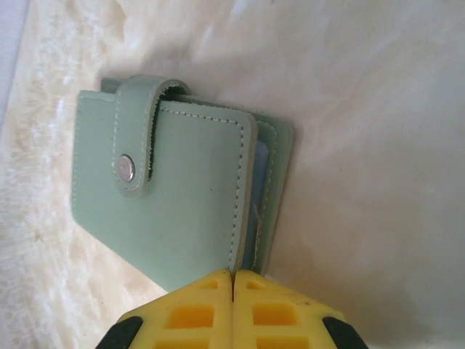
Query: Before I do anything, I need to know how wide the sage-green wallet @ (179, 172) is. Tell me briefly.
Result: 2.8 inches, roughly.
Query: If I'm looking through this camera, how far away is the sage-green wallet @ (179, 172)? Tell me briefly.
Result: Roughly 3.7 inches from the viewpoint.
